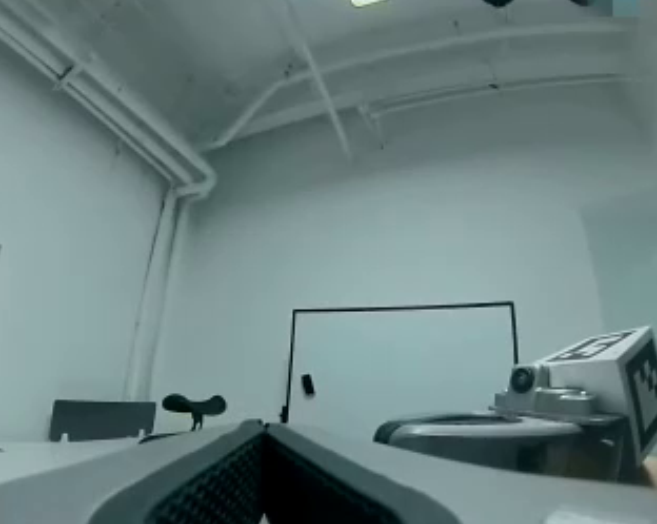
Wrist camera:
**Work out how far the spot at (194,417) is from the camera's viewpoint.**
Around 1.34 m

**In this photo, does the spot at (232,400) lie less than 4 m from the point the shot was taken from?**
Yes

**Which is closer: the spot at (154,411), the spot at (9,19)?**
The spot at (9,19)

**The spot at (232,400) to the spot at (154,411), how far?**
Around 0.62 m

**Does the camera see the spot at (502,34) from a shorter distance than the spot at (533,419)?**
No

